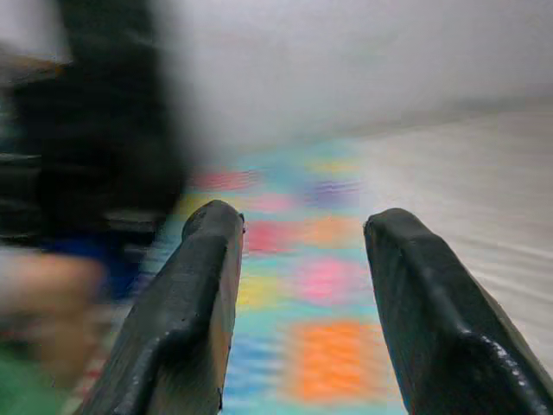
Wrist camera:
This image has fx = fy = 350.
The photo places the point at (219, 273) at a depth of 66 mm.
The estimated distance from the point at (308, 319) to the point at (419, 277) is 559 mm.
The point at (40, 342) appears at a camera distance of 880 mm.
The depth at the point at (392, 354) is 84 mm.
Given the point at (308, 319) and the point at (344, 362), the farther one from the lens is the point at (308, 319).
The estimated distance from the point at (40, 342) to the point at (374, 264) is 1047 mm.
